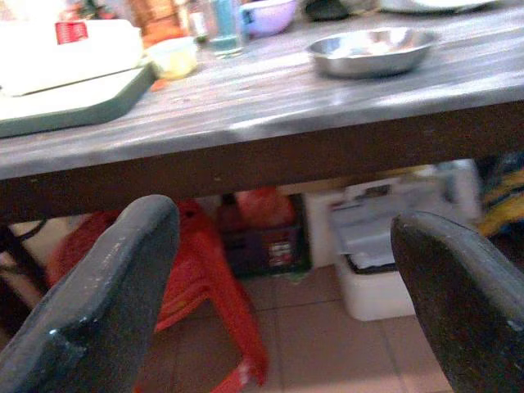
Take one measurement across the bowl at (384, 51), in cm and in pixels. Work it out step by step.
Physical span ≈ 12.4 cm
Endpoints: (313, 58), (429, 48)
Span in pixels = sqrt((429 - 313)^2 + (58 - 48)^2) = 116 px
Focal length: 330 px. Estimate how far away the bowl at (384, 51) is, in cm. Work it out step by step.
Distance from the camera = focal length * physical span / span in pixels = 330 * 12.4 / 116 = 35.3 cm
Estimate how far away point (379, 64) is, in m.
0.344
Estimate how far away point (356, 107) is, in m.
0.315
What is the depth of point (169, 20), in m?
0.759
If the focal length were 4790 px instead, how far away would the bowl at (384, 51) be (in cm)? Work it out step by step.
Distance from the camera = focal length * physical span / span in pixels = 4790 * 12.4 / 116 = 512.0 cm
